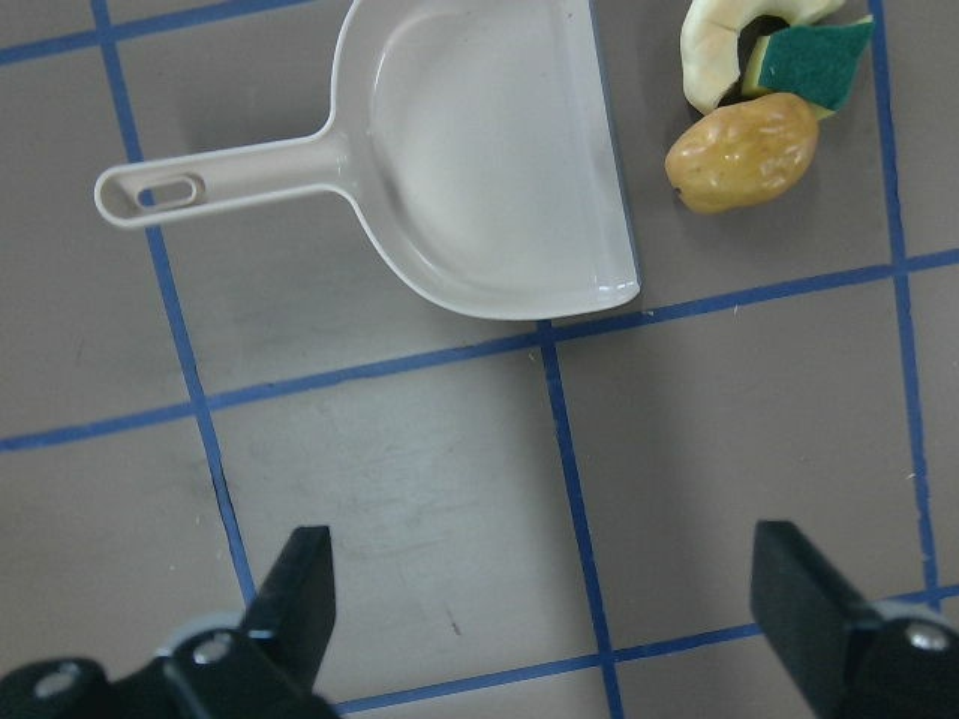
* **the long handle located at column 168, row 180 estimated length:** 13.3 centimeters
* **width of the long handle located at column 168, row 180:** 3.0 centimeters
